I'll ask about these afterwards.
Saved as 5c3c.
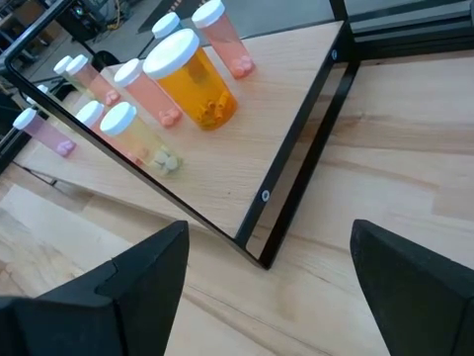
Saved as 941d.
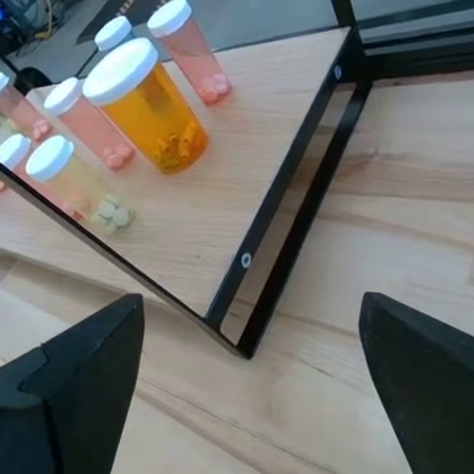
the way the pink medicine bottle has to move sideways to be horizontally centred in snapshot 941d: right.
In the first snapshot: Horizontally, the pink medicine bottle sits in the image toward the left.
